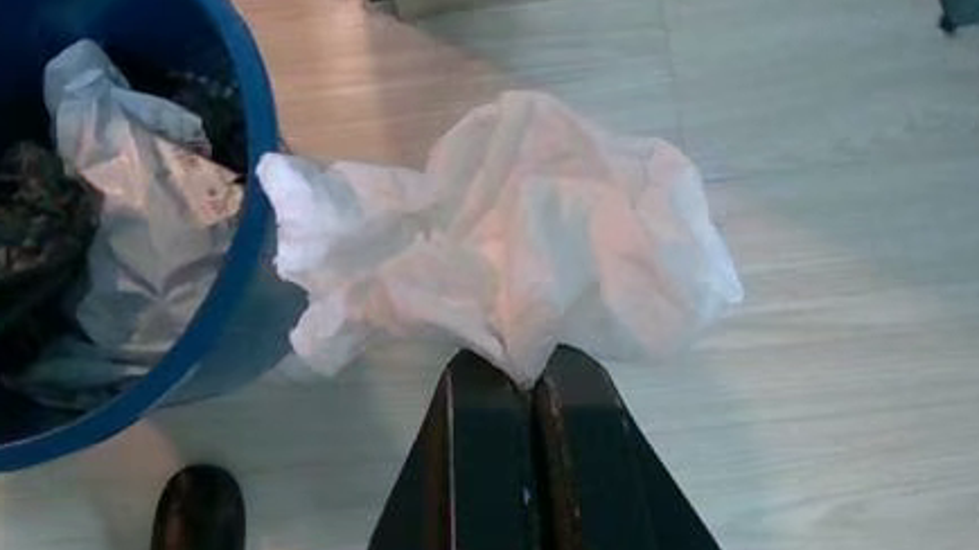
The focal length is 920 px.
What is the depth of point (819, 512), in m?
0.638
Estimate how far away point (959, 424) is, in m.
0.642
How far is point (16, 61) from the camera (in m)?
0.594
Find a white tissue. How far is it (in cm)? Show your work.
Location: (544, 233)
Edge pixels: (298, 283), (705, 202)
Apparent size = sqrt((705 - 298)**2 + (283 - 202)**2) = 415 px
Actual size ~ 5.0 cm
Depth = focal length * actual size / apparent size = 920 * 5.0 / 415 = 11.1 cm
